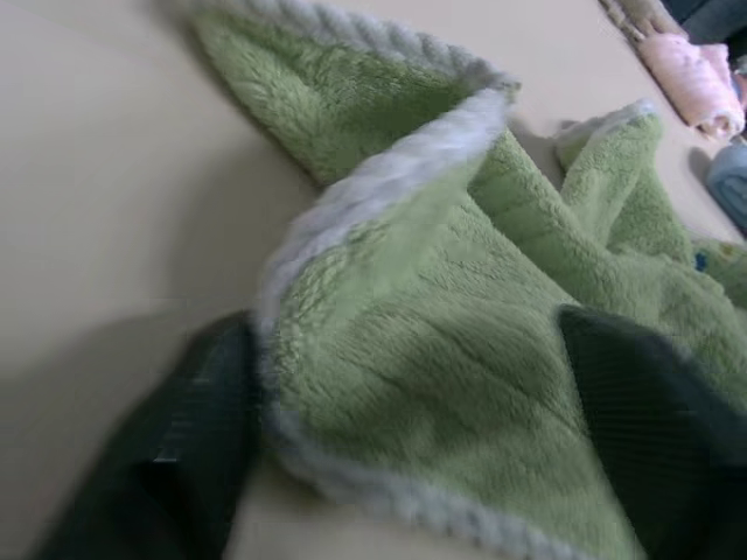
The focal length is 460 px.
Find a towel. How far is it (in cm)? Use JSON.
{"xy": [691, 72], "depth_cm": 53.8}
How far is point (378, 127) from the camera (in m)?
0.124
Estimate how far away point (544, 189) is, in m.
0.148
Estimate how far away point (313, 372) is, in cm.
8.8
